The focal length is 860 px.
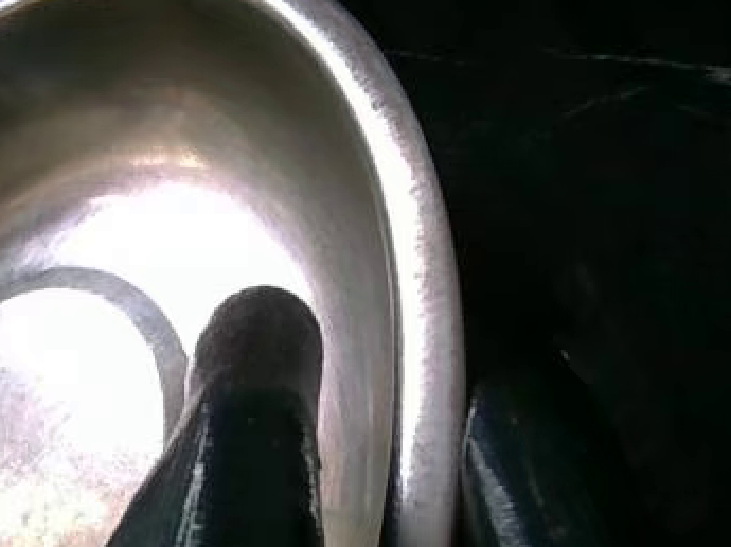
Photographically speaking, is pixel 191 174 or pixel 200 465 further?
pixel 191 174

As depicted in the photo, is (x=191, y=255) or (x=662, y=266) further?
(x=191, y=255)

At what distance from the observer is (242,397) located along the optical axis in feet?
0.243

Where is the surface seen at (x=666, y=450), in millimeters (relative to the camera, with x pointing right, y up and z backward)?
(31, -19, -94)

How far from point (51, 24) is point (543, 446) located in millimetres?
128

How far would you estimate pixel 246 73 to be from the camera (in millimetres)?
135

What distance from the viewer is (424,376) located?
0.079 m

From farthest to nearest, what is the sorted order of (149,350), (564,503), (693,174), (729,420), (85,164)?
(85,164) → (149,350) → (693,174) → (729,420) → (564,503)

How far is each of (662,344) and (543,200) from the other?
0.099ft

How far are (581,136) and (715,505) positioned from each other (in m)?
0.059

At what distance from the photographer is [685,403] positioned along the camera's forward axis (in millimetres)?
97

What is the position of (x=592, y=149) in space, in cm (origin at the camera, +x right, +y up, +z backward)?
(3.2, 1.8, -12.8)

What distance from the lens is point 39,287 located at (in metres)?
0.166

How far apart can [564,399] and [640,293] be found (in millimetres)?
38

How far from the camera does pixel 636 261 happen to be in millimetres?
112

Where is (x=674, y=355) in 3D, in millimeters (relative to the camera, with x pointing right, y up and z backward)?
(35, -9, -102)

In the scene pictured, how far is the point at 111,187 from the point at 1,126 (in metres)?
0.032

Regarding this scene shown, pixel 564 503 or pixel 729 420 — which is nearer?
pixel 564 503

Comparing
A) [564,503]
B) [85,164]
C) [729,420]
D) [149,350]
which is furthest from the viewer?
[85,164]

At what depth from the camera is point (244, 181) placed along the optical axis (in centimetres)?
14.5

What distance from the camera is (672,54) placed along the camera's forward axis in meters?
0.132

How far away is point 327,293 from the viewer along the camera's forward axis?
123mm

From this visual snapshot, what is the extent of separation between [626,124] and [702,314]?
0.036 meters
